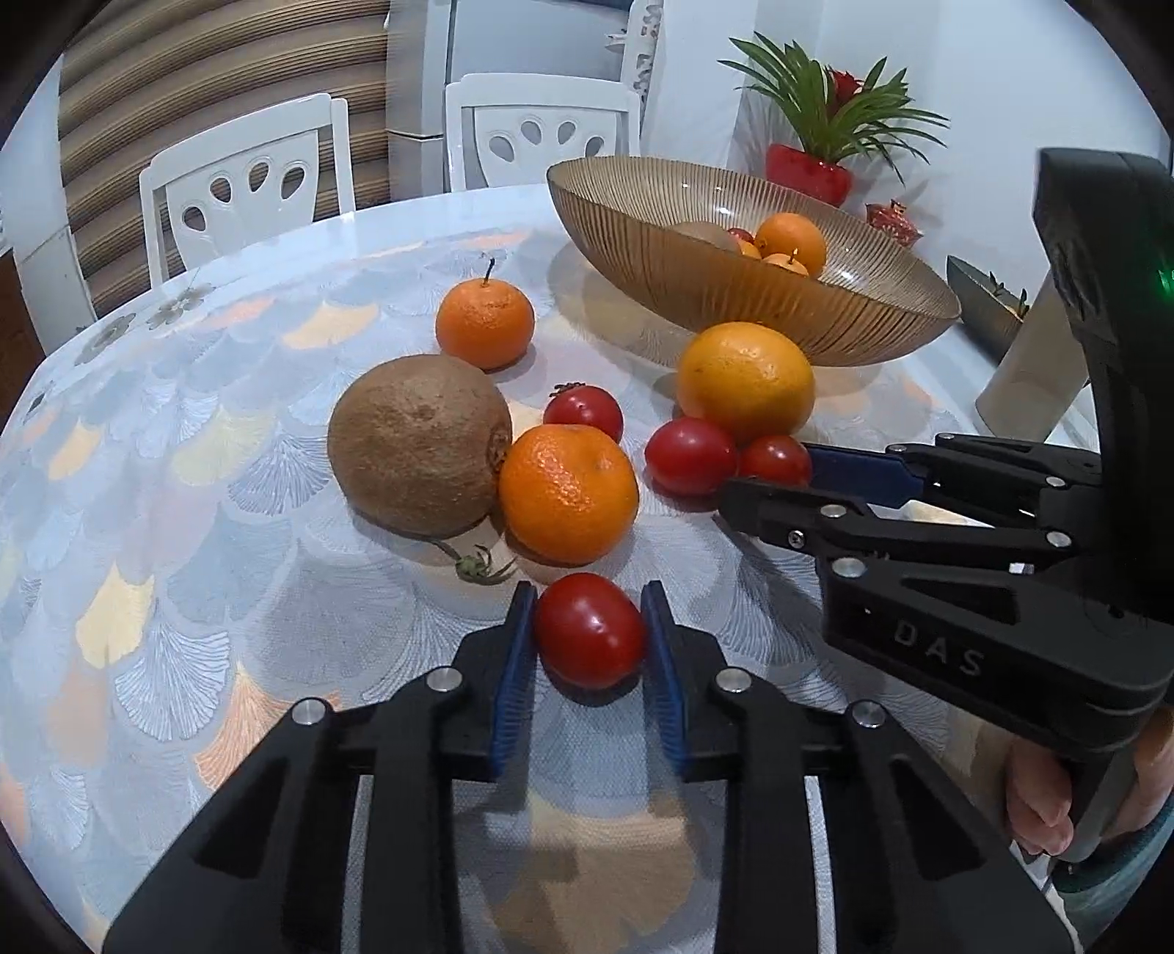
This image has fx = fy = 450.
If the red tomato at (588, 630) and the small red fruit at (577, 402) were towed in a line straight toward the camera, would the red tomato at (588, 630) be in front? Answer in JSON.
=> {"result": "yes"}
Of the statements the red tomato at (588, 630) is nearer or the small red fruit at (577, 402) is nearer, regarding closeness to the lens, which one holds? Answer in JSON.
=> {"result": "the red tomato is nearer"}
